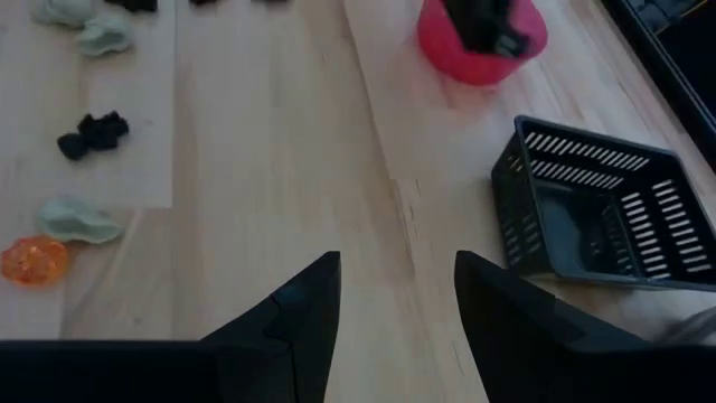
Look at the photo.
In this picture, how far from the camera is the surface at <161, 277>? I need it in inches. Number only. 7.4
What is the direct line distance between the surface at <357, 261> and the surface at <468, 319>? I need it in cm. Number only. 13.4
